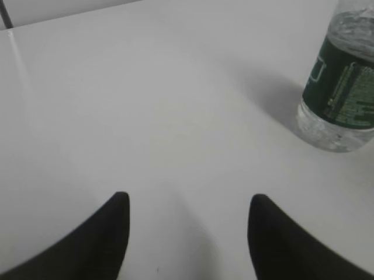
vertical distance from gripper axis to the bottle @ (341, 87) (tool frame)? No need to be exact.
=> 3 centimeters up.
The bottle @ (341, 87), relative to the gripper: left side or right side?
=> Right.
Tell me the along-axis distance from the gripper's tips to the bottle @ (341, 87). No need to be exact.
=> Roughly 8 centimeters.
